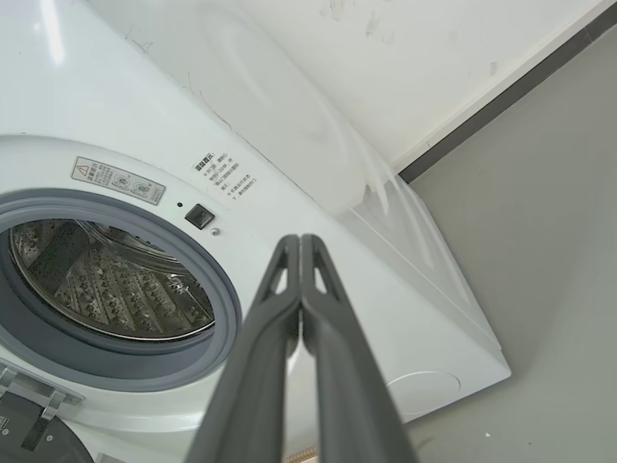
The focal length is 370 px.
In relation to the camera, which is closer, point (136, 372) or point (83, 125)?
point (83, 125)

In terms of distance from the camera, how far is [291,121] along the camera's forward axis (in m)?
0.448

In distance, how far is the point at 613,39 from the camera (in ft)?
2.521

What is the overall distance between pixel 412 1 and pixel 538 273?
59.7 cm

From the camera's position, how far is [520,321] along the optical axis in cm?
57.9

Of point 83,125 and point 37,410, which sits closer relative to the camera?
point 83,125

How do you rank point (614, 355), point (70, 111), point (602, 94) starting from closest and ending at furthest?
point (70, 111) < point (614, 355) < point (602, 94)

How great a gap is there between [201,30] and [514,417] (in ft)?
2.061

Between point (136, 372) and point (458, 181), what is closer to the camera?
point (136, 372)

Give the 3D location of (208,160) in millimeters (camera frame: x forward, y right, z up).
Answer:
(309, -85, 60)

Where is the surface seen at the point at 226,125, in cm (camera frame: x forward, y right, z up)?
(29.5, -6.7, 8.6)

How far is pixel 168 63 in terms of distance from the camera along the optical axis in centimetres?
28.1

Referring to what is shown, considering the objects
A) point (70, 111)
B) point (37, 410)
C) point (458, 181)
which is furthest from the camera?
point (458, 181)

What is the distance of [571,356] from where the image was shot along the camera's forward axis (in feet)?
1.640

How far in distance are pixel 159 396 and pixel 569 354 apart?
587 mm

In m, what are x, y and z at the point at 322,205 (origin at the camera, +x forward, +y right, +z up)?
(0.346, 0.012, 0.025)

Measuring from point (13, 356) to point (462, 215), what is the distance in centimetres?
82.9

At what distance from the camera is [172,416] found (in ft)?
1.911

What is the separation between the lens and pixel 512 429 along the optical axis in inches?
19.59

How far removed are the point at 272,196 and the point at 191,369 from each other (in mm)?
321

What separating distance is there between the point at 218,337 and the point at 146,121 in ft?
0.937

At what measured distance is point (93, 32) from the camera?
0.250m

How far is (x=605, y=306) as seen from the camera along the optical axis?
504 millimetres
